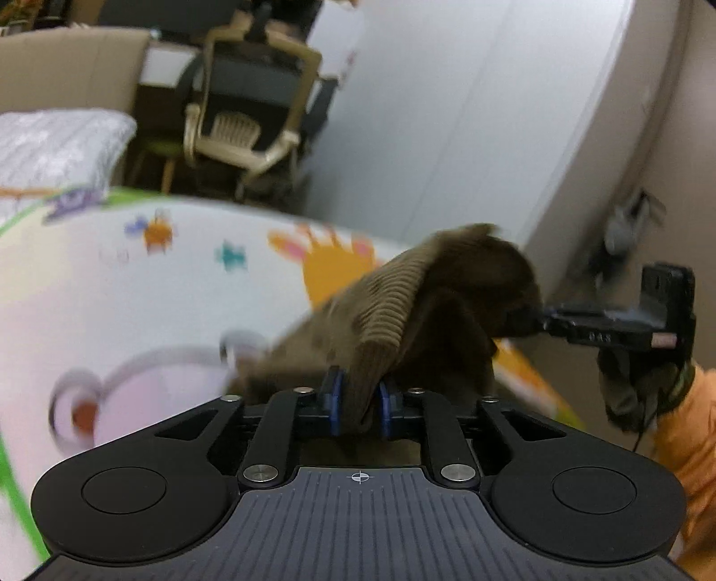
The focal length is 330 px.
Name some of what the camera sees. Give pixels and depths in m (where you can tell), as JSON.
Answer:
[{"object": "cartoon-print play mat", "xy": [148, 286], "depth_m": 0.288}, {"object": "orange sleeve", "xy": [689, 429]}, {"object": "brown ribbed knit garment", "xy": [403, 304]}]

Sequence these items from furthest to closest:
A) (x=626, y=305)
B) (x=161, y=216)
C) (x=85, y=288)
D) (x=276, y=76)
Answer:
(x=276, y=76) > (x=626, y=305) > (x=161, y=216) > (x=85, y=288)

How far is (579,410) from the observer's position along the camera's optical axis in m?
1.015

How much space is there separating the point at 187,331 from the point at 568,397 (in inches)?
50.54

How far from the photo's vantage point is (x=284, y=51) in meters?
0.835

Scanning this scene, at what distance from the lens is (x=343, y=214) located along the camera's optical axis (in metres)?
1.383

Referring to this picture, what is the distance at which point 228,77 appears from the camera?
102.2 centimetres

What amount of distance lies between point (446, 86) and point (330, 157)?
2.240ft

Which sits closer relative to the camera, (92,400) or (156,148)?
(92,400)

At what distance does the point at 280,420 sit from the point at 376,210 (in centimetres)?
119.1

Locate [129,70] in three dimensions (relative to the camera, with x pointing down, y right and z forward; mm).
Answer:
(-816, -835, 777)

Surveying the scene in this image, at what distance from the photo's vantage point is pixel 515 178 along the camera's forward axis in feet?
2.522

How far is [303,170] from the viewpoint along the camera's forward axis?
1.629 meters

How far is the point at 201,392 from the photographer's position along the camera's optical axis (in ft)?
0.761

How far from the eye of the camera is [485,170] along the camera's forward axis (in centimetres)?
83.8

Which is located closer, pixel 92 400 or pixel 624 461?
pixel 624 461

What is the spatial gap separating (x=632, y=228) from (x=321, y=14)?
1.572m

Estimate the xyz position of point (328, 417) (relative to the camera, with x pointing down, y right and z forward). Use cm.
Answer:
(3.5, -1.0, 9.2)
